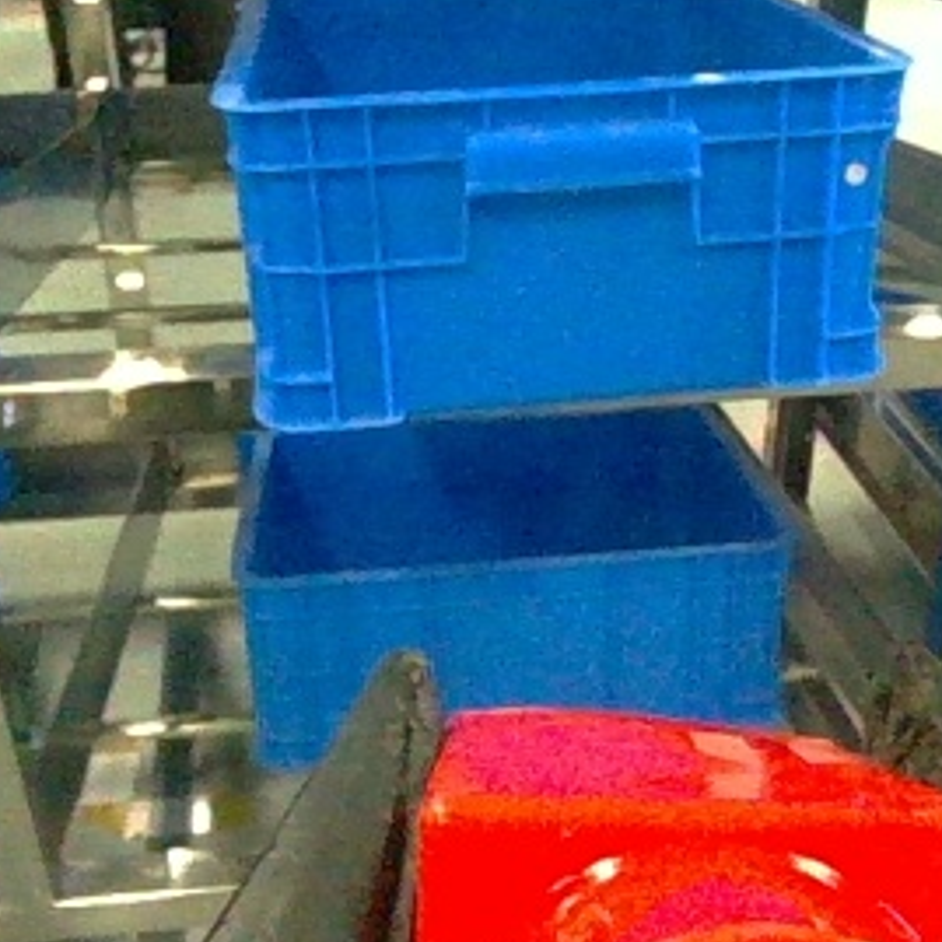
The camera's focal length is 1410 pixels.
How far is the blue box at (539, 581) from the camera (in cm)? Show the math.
True size ≈ 40.0 cm
Opposite edges: (245, 603), (790, 563)
Apparent size = √((790 - 245)² + (603 - 563)²) = 546 px
Distance from the camera = focal length · true size / apparent size = 1410 · 40.0 / 546 = 103.3 cm
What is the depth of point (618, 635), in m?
1.057
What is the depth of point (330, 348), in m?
0.661
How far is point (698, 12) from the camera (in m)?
0.981
